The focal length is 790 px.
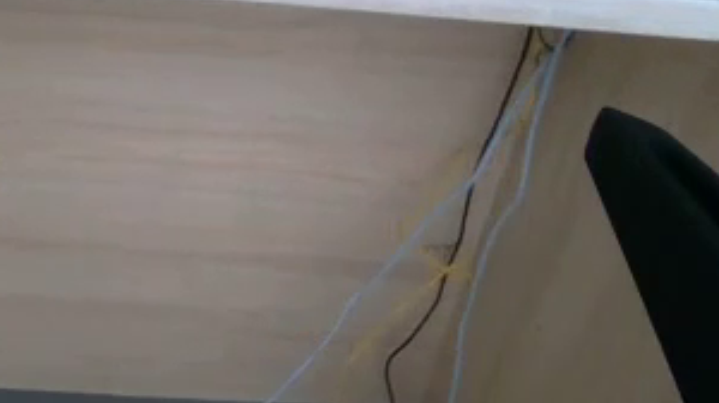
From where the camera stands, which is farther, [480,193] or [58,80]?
[480,193]

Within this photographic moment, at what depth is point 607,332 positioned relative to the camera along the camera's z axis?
75.3cm

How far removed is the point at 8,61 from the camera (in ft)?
2.568

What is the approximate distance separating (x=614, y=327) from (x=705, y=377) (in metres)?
0.663

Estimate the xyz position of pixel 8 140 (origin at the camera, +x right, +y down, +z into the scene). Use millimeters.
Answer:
(-414, -71, 857)

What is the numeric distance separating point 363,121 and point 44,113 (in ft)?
1.199

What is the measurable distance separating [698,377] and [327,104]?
78.6 centimetres

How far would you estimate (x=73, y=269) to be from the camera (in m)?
1.014

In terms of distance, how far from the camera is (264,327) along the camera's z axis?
1.118m

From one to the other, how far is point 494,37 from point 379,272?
0.352m

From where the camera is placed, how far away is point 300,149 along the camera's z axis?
0.919 metres

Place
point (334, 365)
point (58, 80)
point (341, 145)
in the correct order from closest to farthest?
point (58, 80), point (341, 145), point (334, 365)

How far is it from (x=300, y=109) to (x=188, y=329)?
0.412 meters

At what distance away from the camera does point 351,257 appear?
3.413 ft

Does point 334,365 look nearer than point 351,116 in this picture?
No

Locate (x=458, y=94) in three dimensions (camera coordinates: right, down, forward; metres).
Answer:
(0.105, -0.120, 0.892)

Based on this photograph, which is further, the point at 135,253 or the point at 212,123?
the point at 135,253

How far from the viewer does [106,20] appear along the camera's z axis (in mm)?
770

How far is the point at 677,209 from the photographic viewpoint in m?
0.114

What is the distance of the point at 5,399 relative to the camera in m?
1.128

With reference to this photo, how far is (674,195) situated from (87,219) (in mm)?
927

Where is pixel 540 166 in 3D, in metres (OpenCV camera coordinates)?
(0.187, -0.038, 0.871)

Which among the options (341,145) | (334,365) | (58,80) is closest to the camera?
(58,80)
